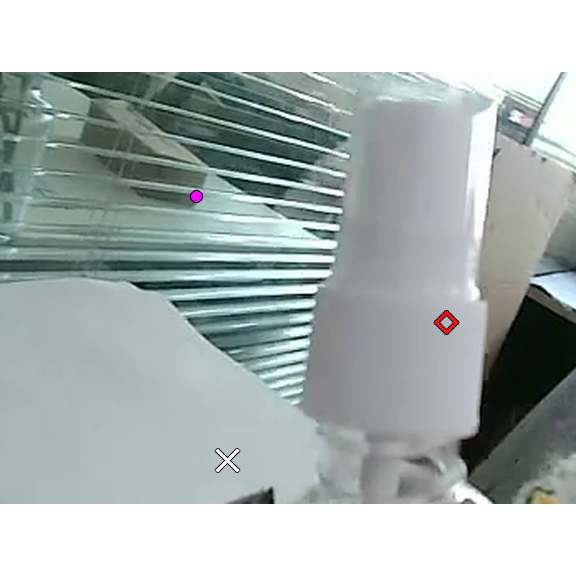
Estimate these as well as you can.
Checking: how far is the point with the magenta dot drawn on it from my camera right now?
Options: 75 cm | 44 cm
75 cm
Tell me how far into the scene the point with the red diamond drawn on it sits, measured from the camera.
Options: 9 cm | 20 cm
9 cm
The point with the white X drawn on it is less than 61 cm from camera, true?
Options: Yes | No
Yes
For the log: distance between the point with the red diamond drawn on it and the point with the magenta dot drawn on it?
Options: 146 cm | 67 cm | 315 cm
67 cm
